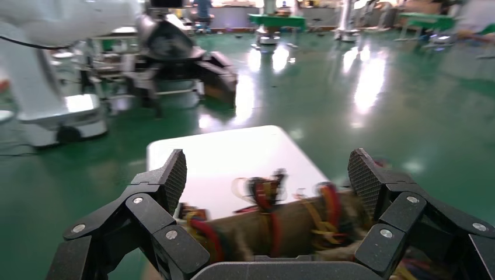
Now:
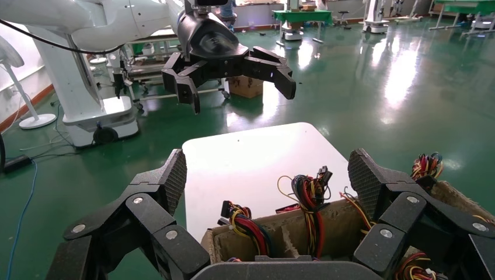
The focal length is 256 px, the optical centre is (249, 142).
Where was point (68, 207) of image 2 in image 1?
[22, 211]
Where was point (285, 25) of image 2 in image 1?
[261, 29]
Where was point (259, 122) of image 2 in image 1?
[232, 124]
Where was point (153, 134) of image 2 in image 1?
[122, 134]
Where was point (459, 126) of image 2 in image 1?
[419, 131]
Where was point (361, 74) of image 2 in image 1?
[333, 80]
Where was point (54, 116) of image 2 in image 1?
[10, 113]
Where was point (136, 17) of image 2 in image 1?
[94, 13]
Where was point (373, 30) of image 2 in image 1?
[344, 38]
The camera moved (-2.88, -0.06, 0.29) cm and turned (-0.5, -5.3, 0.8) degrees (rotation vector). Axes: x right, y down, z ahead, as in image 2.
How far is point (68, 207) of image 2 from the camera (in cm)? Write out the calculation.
Same point in image 1: (22, 211)
Lens distortion: small
Without the rotation = (22, 211) rotated by (0.5, 5.3, -0.8) degrees = (62, 207)
Shift in x = 62 - 68 = -6 px, too small to triangulate
Estimated depth: about 140.6 cm
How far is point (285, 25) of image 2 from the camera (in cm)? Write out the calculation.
Same point in image 1: (261, 29)
Lens distortion: small
Without the rotation = (261, 29) rotated by (0.5, 5.3, -0.8) degrees = (283, 25)
Shift in x = 283 - 285 = -2 px, too small to triangulate
Estimated depth: about 488.5 cm
